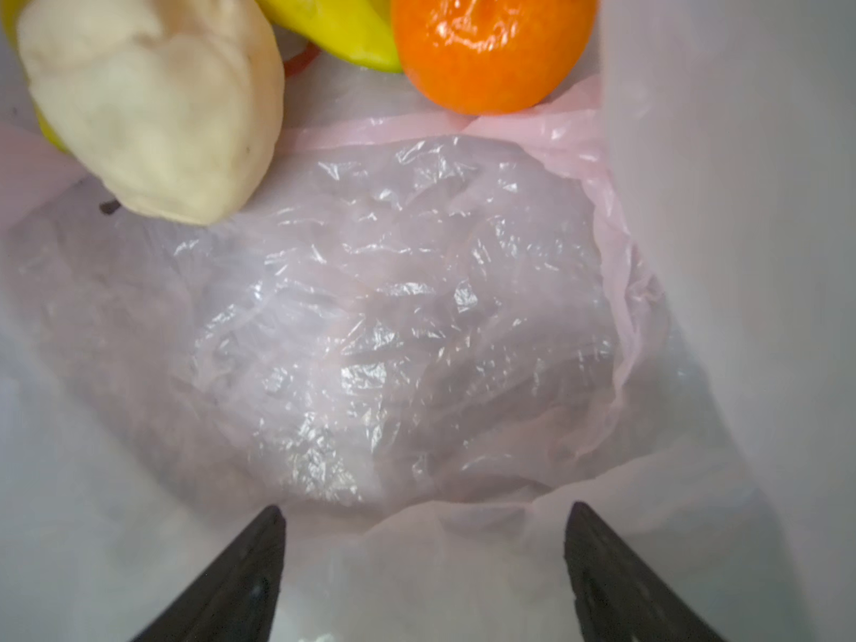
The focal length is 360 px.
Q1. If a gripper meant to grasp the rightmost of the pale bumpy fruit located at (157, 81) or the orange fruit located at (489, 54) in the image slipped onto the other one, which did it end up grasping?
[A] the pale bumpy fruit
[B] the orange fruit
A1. [A] the pale bumpy fruit

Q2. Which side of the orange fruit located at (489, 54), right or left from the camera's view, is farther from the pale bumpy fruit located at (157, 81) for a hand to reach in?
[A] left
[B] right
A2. [B] right

